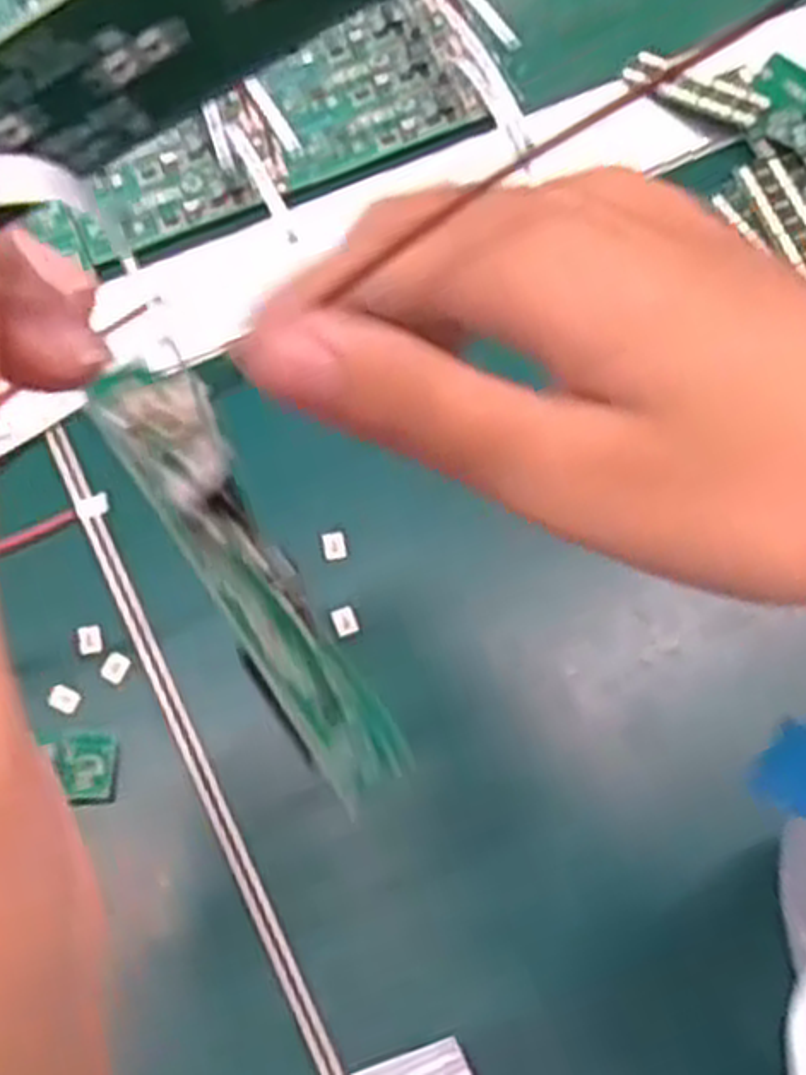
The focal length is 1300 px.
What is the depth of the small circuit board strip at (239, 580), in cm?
21.9
